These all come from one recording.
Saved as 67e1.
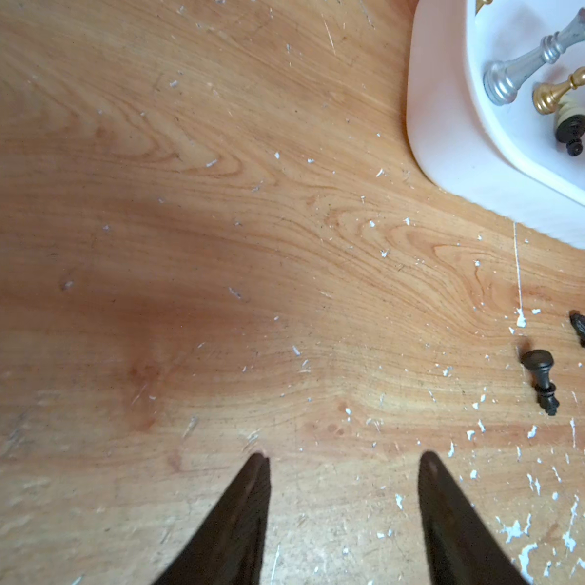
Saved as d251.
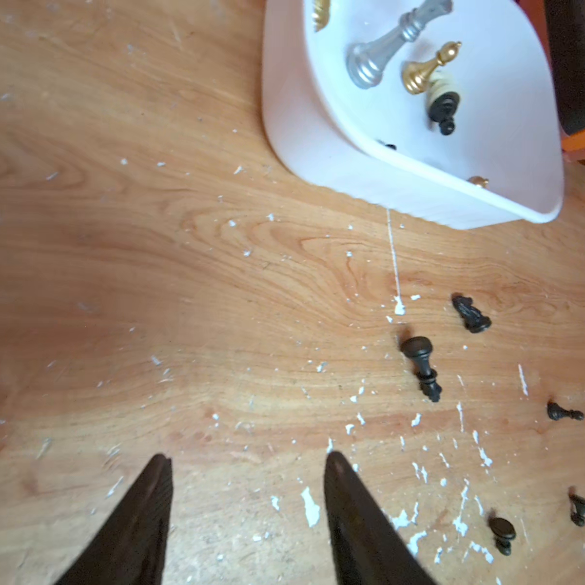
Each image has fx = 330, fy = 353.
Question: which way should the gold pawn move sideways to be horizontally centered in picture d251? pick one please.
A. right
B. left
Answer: B

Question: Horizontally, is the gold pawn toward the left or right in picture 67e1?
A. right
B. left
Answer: A

